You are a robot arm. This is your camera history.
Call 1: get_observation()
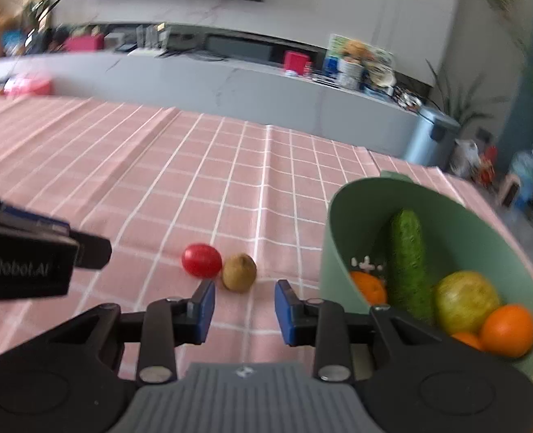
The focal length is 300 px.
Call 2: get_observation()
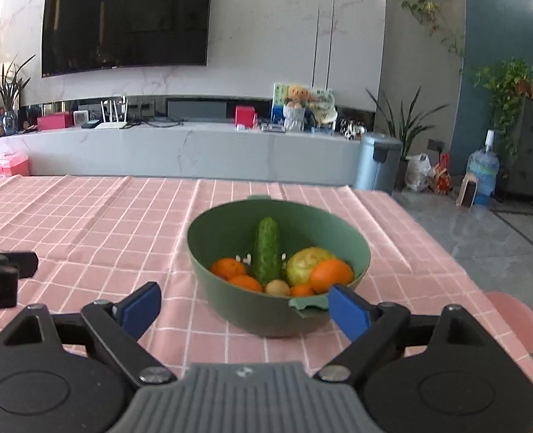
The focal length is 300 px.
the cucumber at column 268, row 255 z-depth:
0.34 metres
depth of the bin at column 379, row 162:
1.51 metres
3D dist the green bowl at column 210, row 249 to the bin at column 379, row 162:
1.37 metres
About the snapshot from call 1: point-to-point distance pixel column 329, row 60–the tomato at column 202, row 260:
1.74 metres
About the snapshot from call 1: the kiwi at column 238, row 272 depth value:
0.21 metres
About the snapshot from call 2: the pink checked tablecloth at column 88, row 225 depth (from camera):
0.44 metres
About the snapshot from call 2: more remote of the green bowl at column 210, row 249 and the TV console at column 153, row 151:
the TV console
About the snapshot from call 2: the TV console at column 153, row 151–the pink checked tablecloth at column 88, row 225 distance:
1.39 metres
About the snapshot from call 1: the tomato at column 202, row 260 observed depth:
0.21 metres
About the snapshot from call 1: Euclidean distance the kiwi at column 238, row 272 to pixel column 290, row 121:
1.53 metres
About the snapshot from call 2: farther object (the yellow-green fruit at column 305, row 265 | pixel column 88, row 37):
pixel column 88, row 37
